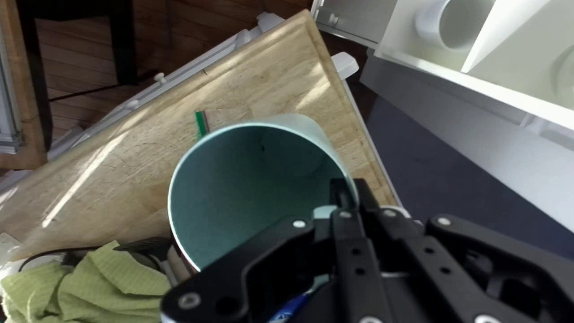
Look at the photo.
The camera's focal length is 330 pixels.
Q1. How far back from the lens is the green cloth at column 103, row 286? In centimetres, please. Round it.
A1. 64 cm

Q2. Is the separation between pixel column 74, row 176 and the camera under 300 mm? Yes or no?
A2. no

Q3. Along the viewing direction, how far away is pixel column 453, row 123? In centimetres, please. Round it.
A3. 85 cm

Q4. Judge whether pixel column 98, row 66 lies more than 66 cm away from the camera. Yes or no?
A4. yes

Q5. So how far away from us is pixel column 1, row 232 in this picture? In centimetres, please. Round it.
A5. 61 cm

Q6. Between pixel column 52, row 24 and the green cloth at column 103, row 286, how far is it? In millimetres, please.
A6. 1226 mm

